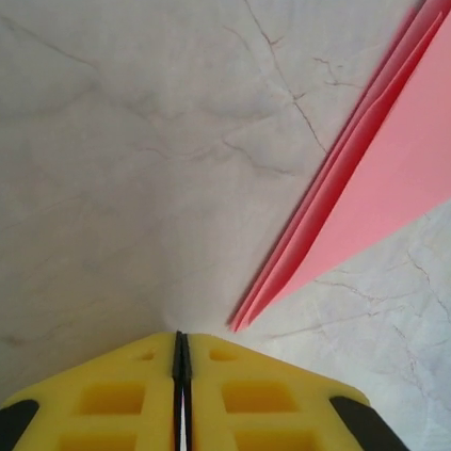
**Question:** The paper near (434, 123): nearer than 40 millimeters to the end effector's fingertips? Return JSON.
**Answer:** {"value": false}

